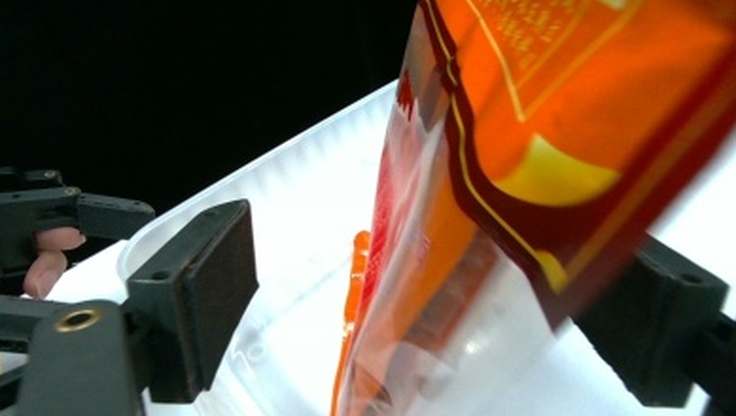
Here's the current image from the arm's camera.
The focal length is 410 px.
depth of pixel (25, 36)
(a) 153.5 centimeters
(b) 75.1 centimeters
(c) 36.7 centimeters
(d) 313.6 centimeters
(b) 75.1 centimeters
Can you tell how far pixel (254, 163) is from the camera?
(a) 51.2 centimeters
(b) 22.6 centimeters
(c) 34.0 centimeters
(b) 22.6 centimeters
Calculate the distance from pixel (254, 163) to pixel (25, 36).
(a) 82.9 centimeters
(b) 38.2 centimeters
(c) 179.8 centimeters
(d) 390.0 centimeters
(a) 82.9 centimeters
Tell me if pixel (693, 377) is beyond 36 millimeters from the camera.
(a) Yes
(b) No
(a) Yes
